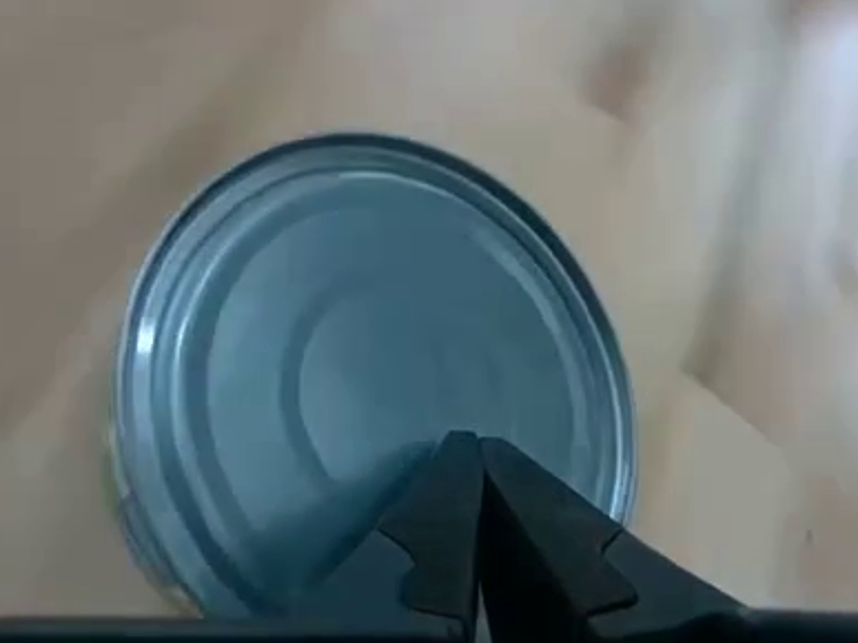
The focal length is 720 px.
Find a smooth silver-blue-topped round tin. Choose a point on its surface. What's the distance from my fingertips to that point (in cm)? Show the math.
Where the fingertips would meet: at (481, 475), depth ~ 11.0 cm
Smooth silver-blue-topped round tin: at (362, 313), depth ~ 12.1 cm
Ahead = object depth - fingertip depth = 12.1 - 11.0 = 1.1 cm
Right of the fingertips ~ -1.9 cm
Down from the fingertips ~ -2.5 cm
Straight-line distance = sqrt(ahead**2 + right**2 + down**2) = sqrt(1.1**2 + (-1.9)**2 + (-2.5)**2) = 3.3 cm
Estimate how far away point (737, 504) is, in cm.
16.3
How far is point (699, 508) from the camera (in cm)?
15.7
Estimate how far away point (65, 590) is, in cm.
10.1
